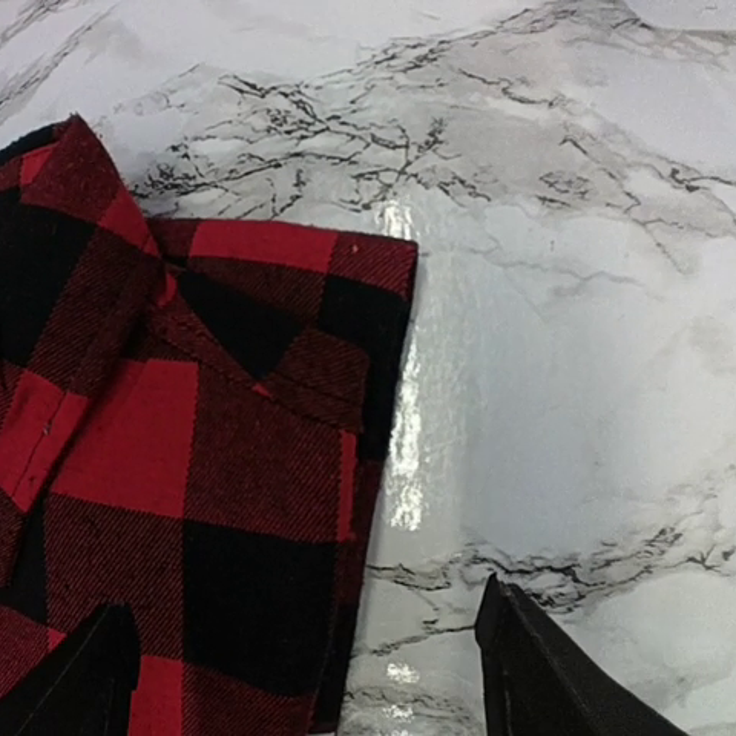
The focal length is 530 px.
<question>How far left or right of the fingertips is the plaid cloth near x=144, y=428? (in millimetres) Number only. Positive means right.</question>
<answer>-36</answer>
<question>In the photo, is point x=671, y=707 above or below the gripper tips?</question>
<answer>below</answer>
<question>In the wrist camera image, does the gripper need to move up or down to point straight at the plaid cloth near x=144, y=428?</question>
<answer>up</answer>
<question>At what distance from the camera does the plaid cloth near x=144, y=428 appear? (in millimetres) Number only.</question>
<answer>124</answer>
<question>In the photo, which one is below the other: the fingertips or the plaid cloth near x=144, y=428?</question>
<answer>the fingertips</answer>
